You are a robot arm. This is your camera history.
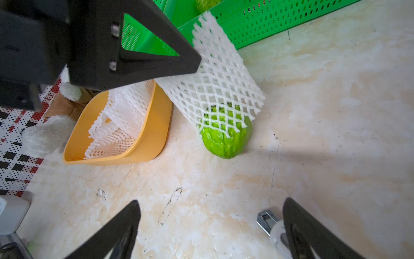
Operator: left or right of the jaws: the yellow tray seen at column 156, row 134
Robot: Left
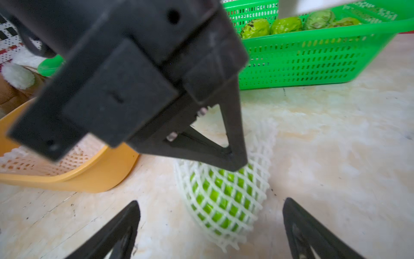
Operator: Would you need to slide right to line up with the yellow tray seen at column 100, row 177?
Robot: No
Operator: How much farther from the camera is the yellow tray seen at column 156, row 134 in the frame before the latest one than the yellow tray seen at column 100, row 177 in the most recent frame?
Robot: 3.2 inches
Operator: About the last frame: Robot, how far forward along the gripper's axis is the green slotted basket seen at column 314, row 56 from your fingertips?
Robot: 7.0 inches
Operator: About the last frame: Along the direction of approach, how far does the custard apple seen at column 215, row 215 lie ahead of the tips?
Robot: 0.5 inches
